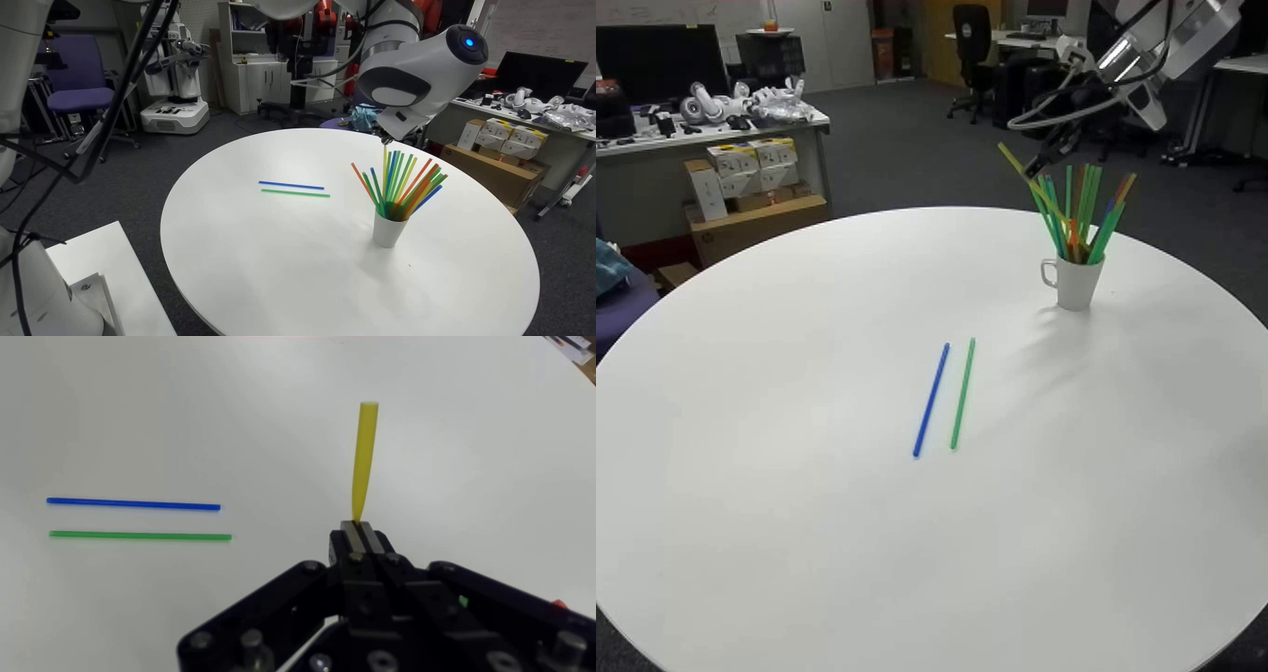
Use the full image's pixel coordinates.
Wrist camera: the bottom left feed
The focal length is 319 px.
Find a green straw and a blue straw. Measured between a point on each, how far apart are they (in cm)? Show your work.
Green straw: at (139, 536), depth: about 43.8 cm
Blue straw: at (133, 504), depth: about 45.4 cm
Offset across the image: about 4.6 cm
Depth offset = 45.4 - 43.8 = 1.6 cm
Distance = sqrt(offset across the image^2 + depth offset^2) = sqrt(4.6^2 + 1.6^2) = 4.9 cm
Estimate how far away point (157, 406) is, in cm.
52.2
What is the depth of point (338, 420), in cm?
51.1
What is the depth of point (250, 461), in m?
0.48
